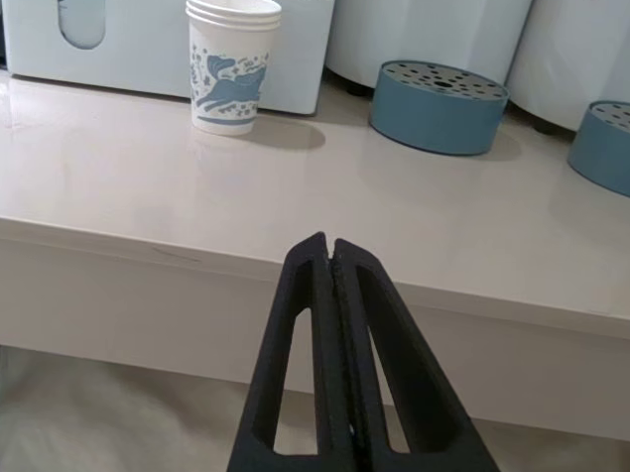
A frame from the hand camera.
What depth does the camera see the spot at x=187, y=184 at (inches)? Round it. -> Roughly 17 in.
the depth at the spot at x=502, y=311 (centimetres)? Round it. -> Roughly 39 cm.
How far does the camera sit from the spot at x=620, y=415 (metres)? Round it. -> Roughly 0.44 m.
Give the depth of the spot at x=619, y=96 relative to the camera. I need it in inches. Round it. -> Roughly 25 in.
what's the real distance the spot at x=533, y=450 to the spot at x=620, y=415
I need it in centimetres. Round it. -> Roughly 27 cm.
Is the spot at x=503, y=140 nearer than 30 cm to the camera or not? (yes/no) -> No.
